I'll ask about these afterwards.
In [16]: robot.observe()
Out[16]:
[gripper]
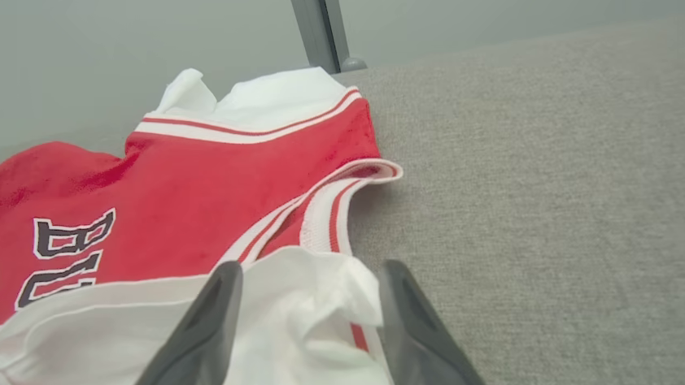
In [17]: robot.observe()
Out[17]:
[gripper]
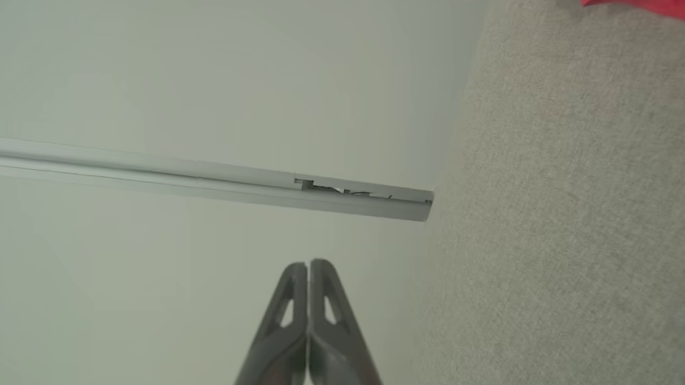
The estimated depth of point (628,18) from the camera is 0.203 meters.
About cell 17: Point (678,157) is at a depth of 0.164 meters.
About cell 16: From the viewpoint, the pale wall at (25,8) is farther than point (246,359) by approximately 0.500 meters.
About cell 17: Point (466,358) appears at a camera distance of 0.285 meters.
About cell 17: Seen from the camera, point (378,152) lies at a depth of 0.742 meters.
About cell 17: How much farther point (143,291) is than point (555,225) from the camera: 0.561 meters.
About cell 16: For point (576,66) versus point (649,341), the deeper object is point (576,66).
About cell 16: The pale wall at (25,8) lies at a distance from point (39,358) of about 0.738 meters.
